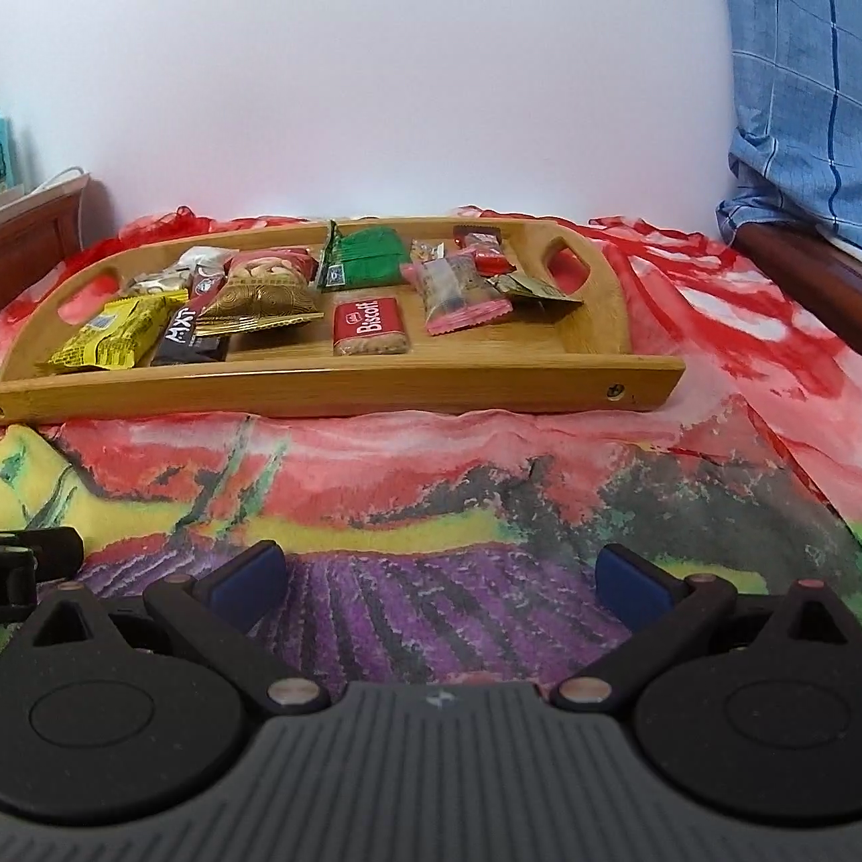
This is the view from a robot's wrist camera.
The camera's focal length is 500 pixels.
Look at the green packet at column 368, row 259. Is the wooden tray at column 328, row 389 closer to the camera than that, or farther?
Closer.

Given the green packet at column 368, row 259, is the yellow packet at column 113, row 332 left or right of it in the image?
Left.

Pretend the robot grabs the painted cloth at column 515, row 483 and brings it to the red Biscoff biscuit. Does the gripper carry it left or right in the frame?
Left.

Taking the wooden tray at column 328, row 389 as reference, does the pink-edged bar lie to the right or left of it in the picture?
Right.

